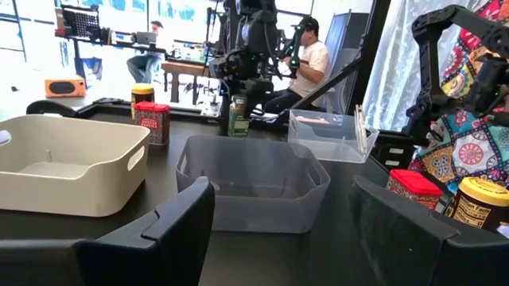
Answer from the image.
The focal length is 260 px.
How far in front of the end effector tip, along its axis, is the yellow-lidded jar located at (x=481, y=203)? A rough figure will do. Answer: Roughly 22 cm ahead of the tips.
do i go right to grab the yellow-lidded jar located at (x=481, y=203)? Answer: yes
